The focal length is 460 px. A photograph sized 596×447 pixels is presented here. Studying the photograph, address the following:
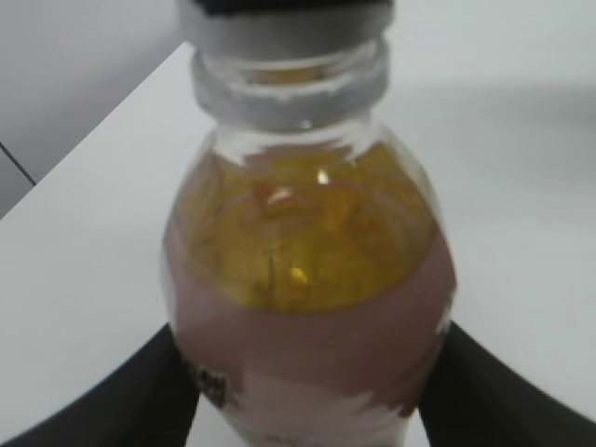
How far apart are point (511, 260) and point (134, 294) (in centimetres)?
26.6

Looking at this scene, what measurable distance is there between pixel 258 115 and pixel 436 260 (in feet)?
0.754

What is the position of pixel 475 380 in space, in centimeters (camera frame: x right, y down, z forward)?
(3.3, 3.2, 8.5)

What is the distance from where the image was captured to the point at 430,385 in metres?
0.107

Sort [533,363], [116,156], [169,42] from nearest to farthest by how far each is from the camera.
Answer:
[533,363] → [116,156] → [169,42]

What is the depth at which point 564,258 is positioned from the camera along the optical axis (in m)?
0.282

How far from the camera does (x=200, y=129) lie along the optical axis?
1.610 feet

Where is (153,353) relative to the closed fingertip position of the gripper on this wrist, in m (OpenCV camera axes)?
(-0.032, -0.006, -0.026)

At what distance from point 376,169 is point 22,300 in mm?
305

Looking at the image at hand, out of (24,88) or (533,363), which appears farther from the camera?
(24,88)

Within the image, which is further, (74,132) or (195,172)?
(74,132)

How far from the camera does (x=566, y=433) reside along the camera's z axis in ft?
0.224

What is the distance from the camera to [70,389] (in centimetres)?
30.2

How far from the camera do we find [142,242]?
386 mm

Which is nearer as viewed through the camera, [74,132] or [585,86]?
[585,86]

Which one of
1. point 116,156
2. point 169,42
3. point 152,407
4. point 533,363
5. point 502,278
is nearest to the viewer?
point 152,407

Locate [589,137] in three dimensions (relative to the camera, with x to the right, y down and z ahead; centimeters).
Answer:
(21.7, -5.3, 34.4)

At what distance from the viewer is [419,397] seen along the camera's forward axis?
11.5 cm

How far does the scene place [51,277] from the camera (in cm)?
38.3

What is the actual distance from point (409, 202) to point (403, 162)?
4.6 cm

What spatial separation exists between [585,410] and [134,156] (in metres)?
0.434

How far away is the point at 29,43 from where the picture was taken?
0.538 metres

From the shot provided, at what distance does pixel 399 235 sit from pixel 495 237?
0.206ft

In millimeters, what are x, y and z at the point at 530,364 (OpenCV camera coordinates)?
(123, 83, 245)

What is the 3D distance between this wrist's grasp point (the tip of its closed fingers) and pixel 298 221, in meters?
0.234

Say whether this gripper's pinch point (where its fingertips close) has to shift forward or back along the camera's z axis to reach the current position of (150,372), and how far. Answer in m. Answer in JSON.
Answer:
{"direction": "back", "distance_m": 0.033}

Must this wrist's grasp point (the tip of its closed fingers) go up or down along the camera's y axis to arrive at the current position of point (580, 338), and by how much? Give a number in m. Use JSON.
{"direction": "down", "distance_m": 0.034}
